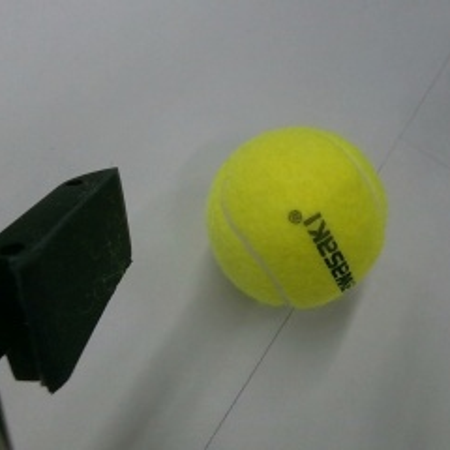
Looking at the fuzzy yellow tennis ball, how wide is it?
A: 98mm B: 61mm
B
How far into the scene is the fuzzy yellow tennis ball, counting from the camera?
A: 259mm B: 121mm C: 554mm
B
